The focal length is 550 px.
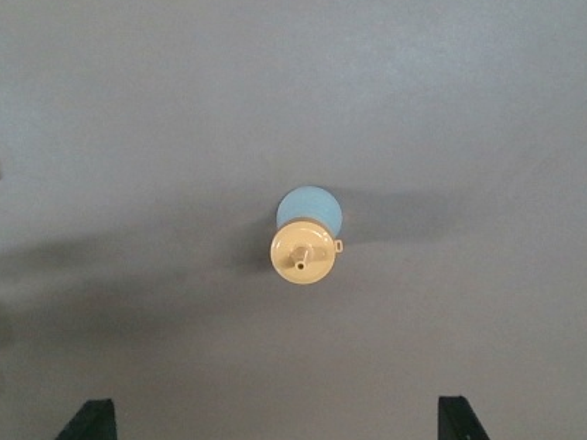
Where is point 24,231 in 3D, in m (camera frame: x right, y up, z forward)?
(-0.303, -0.013, 0.626)

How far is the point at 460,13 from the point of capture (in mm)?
550

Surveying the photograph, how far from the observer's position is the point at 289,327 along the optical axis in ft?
2.056

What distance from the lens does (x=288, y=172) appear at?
0.593 m

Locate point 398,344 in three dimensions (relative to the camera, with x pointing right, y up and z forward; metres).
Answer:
(0.120, -0.142, 0.623)

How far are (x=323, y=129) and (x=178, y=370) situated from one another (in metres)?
0.325

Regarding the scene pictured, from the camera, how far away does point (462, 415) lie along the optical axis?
0.133 meters

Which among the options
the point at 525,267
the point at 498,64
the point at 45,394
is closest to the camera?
the point at 498,64

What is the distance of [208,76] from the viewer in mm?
580

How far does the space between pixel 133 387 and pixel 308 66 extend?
420mm

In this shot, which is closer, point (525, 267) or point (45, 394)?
point (525, 267)

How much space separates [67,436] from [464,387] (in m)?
0.569

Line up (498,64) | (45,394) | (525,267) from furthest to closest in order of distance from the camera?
(45,394) > (525,267) > (498,64)

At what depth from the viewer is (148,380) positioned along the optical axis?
25.60 inches

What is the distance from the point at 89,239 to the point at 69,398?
198mm

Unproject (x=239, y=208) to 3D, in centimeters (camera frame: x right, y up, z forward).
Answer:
(-5.9, 1.3, 60.4)

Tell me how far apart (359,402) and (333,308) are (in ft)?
0.392

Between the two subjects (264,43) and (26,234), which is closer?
(264,43)

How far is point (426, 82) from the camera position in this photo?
56.6 centimetres

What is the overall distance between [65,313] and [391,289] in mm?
375

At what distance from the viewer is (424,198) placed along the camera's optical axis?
58.9 centimetres

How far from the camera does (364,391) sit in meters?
0.636

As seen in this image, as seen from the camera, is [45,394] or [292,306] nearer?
[292,306]
